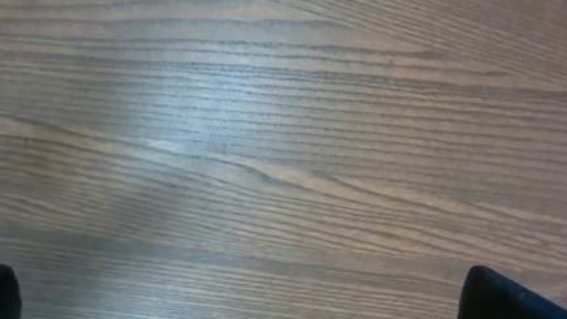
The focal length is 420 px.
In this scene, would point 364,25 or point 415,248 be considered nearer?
point 364,25

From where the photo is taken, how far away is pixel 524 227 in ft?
1.38

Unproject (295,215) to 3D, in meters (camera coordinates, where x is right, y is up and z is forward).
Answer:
(0.008, -0.043, 0.336)

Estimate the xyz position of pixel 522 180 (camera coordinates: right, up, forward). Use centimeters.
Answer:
(21.7, -1.8, 41.6)

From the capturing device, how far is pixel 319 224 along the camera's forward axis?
0.34 metres

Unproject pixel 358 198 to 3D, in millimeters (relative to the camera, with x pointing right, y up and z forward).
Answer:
(59, -31, 355)

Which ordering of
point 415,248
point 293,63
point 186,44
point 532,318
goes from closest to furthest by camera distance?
point 532,318 < point 186,44 < point 293,63 < point 415,248

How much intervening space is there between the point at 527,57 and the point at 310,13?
0.715ft

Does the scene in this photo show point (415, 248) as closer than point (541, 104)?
Yes

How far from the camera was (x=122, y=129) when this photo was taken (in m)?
0.28

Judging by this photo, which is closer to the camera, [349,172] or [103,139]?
[103,139]

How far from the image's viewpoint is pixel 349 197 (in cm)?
35.2

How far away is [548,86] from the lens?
1.382ft

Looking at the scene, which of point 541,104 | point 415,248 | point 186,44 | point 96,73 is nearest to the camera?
point 96,73

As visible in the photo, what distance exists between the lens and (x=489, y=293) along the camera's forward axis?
8.5 centimetres

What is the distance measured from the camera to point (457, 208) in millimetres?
392

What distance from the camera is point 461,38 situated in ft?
1.26

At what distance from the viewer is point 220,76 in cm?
30.7

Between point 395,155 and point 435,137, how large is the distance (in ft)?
0.14

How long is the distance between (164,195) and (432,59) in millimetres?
251

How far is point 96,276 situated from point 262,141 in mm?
153

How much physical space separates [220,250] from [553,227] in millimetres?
323

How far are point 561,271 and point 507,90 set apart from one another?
183 millimetres
